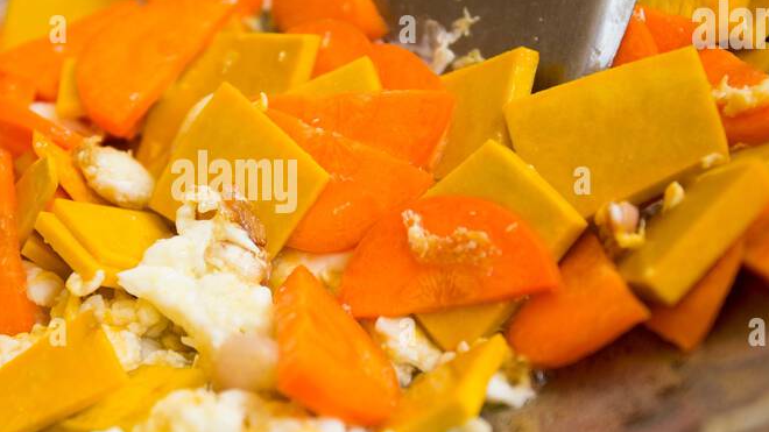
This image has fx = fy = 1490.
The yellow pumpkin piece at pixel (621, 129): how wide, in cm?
Roughly 2.8 cm
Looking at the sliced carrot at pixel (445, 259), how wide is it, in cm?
Roughly 2.3 cm
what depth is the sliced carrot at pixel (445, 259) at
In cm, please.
Roughly 30.7 cm
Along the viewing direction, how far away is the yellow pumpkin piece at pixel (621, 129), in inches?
Roughly 12.3 in
